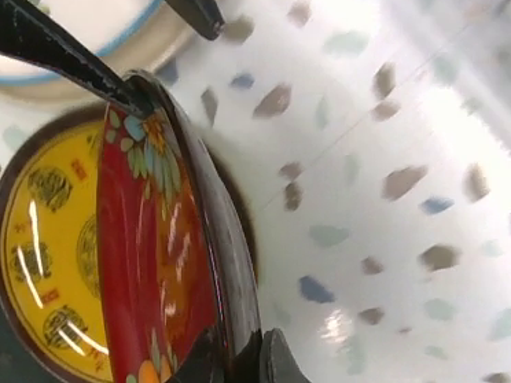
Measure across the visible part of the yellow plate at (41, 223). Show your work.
True size ≈ 13.2 cm
Edges: (43, 127), (55, 376)
Size in pixels = √((55 - 43)² + (376 - 127)²) = 249 px
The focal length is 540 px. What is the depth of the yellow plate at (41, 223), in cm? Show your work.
Depth = focal length · true size / size in pixels = 540 · 13.2 / 249 = 28.6 cm
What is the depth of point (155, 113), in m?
0.16
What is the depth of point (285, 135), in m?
0.26
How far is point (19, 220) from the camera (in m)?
0.29
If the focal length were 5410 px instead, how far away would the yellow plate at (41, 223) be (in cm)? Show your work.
Depth = focal length · true size / size in pixels = 5410 · 13.2 / 249 = 286.8 cm
